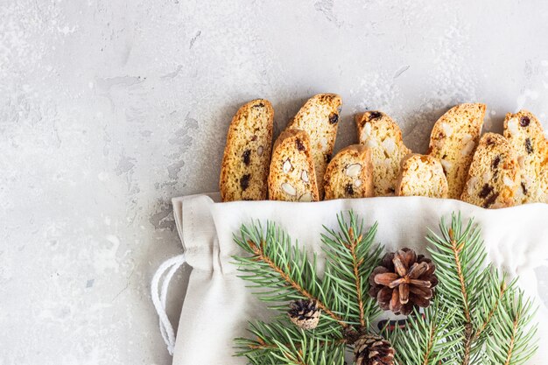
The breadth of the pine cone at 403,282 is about 4.0 cm.
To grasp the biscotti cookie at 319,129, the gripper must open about 3.3 cm.
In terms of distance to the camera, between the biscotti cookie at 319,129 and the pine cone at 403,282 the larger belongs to the biscotti cookie.
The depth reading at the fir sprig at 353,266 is 50.7 cm.
